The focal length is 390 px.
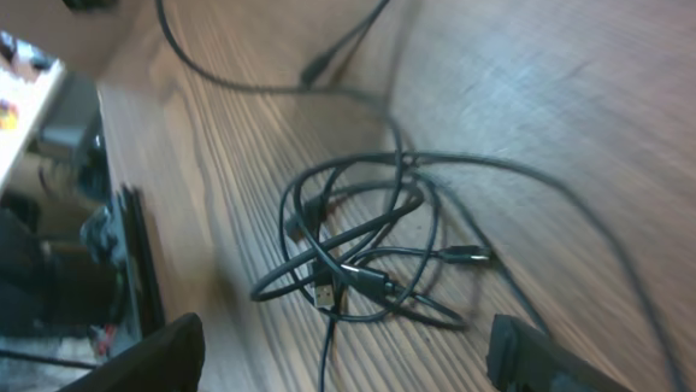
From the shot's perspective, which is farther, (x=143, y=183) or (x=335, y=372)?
(x=143, y=183)

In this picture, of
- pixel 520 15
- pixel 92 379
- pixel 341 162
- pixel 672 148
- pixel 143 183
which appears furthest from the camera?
pixel 143 183

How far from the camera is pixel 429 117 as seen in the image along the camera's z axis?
23.6 cm

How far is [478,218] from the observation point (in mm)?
200

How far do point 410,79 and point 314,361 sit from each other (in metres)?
0.19

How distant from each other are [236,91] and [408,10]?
0.659 feet

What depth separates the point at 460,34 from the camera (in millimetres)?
237

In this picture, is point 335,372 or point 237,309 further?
point 237,309

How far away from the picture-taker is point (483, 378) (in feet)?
0.59

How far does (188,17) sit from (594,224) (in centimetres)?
55.5

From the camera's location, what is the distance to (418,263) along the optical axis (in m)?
0.22

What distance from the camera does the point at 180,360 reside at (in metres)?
0.08

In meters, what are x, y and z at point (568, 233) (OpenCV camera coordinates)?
(0.098, 0.017, 0.172)

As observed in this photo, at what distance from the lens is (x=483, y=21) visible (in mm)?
229

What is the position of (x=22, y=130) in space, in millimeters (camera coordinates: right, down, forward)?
(-1420, -284, 1697)

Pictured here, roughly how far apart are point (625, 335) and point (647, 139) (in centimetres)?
8.1

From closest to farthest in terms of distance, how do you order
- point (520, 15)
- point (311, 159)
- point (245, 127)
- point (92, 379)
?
point (92, 379)
point (520, 15)
point (311, 159)
point (245, 127)

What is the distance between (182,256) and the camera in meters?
0.38

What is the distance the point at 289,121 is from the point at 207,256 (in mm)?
142

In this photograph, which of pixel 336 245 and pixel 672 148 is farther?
pixel 336 245

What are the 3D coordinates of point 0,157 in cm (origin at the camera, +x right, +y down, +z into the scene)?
(-158.4, -17.6, 177.8)

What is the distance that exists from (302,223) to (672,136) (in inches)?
8.16

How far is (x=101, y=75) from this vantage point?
748 millimetres
